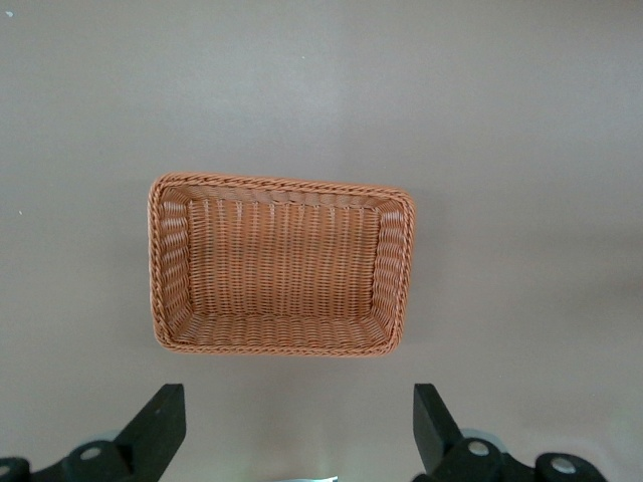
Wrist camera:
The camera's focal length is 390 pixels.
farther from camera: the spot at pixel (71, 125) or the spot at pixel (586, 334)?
the spot at pixel (586, 334)
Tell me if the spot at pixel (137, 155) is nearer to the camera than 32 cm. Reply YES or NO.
NO
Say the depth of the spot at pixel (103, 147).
roughly 52 cm
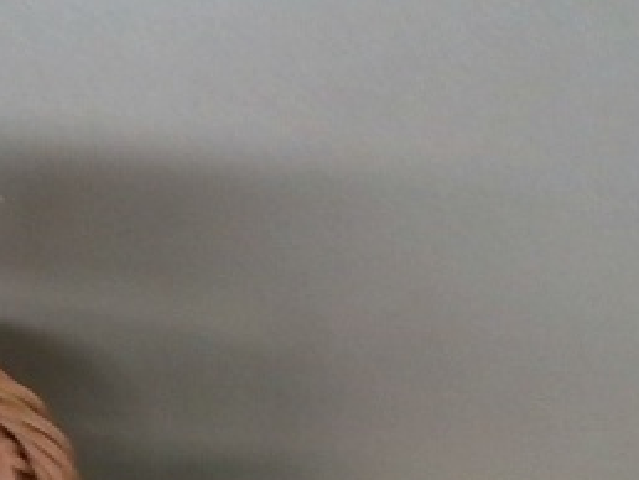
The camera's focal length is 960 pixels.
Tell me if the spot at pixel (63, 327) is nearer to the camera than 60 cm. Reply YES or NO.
YES
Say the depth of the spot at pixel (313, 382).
roughly 28 cm
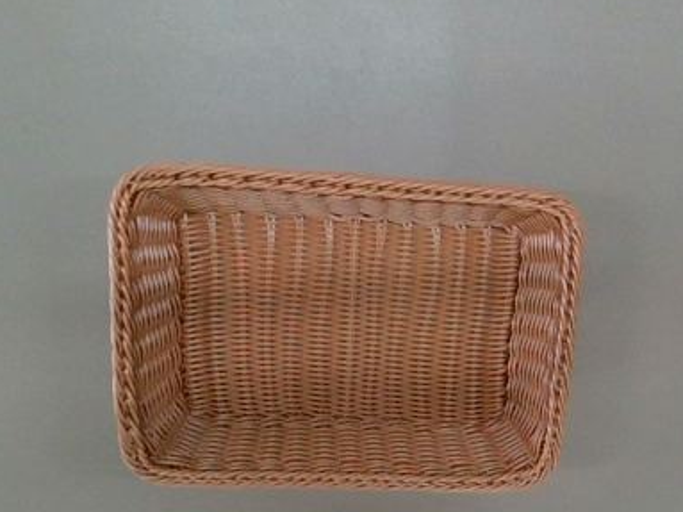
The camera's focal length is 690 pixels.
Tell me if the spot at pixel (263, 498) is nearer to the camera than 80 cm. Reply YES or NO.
YES
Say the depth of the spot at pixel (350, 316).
roughly 57 cm
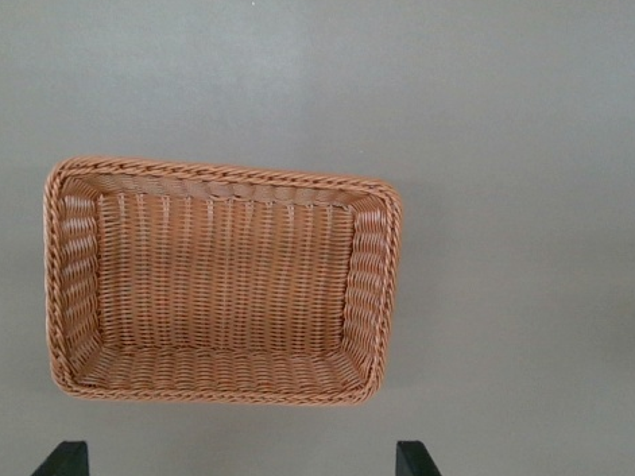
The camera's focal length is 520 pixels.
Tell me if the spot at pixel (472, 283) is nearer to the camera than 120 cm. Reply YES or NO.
YES
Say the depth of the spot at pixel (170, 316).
roughly 56 cm
